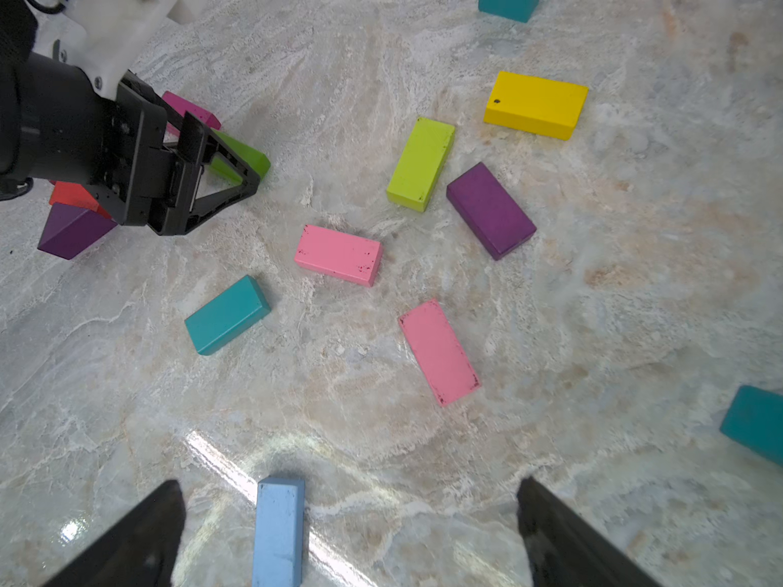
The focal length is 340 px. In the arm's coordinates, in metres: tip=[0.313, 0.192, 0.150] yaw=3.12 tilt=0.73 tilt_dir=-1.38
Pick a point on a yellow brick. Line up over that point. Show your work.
Yellow brick: pixel (534, 104)
Going straight down, the gripper lands at: (396, 438)
Offset right in the picture ≈ 0.103 m
Offset up in the picture ≈ 0.211 m
Picture right, in the arm's axes = (cos(yaw), sin(yaw)) = (cos(3.12), sin(3.12)) = (-1.000, 0.022)
Picture up, in the arm's axes = (-sin(yaw), cos(yaw)) = (-0.022, -1.000)
Move = offset right * picture right + offset up * picture up = 0.103 * (-1.000, 0.022) + 0.211 * (-0.022, -1.000) = (-0.108, -0.209) m
Goal = tip + move = (0.313, 0.192) + (-0.108, -0.209) = (0.205, -0.017) m
Length of the move = sqrt((-0.108)^2 + (-0.209)^2) = 0.235 m
Lined up already (within 0.02 m)? 0.235 >= 0.02, so no
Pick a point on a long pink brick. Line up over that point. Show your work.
Long pink brick: pixel (439, 352)
Going straight down, the gripper lands at: (396, 438)
Offset right in the picture ≈ 0.031 m
Offset up in the picture ≈ 0.052 m
Picture right, in the arm's axes = (cos(yaw), sin(yaw)) = (cos(3.12), sin(3.12)) = (-1.000, 0.022)
Picture up, in the arm's axes = (-sin(yaw), cos(yaw)) = (-0.022, -1.000)
Move = offset right * picture right + offset up * picture up = 0.031 * (-1.000, 0.022) + 0.052 * (-0.022, -1.000) = (-0.032, -0.051) m
Goal = tip + move = (0.313, 0.192) + (-0.032, -0.051) = (0.281, 0.141) m
Length of the move = sqrt((-0.032)^2 + (-0.051)^2) = 0.060 m
Lined up already (within 0.02 m)? 0.060 >= 0.02, so no
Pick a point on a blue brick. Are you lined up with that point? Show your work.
Blue brick: pixel (277, 555)
Going straight down, the gripper lands at: (396, 438)
Offset right in the picture ≈ -0.074 m
Offset up in the picture ≈ -0.065 m
Picture right, in the arm's axes = (cos(yaw), sin(yaw)) = (cos(3.12), sin(3.12)) = (-1.000, 0.022)
Picture up, in the arm's axes = (-sin(yaw), cos(yaw)) = (-0.022, -1.000)
Move = offset right * picture right + offset up * picture up = -0.074 * (-1.000, 0.022) + (-0.065) * (-0.022, -1.000) = (0.075, 0.063) m
Goal = tip + move = (0.313, 0.192) + (0.075, 0.063) = (0.388, 0.255) m
Length of the move = sqrt(0.075^2 + 0.063^2) = 0.098 m
Lined up (within 0.02 m)? 0.098 >= 0.02, so no
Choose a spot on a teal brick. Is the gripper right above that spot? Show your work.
Teal brick: pixel (240, 306)
Going straight down, the gripper lands at: (396, 438)
Offset right in the picture ≈ -0.112 m
Offset up in the picture ≈ 0.086 m
Picture right, in the arm's axes = (cos(yaw), sin(yaw)) = (cos(3.12), sin(3.12)) = (-1.000, 0.022)
Picture up, in the arm's axes = (-sin(yaw), cos(yaw)) = (-0.022, -1.000)
Move = offset right * picture right + offset up * picture up = -0.112 * (-1.000, 0.022) + 0.086 * (-0.022, -1.000) = (0.110, -0.088) m
Goal = tip + move = (0.313, 0.192) + (0.110, -0.088) = (0.423, 0.104) m
Length of the move = sqrt(0.110^2 + (-0.088)^2) = 0.141 m
Lined up (within 0.02 m)? 0.141 >= 0.02, so no
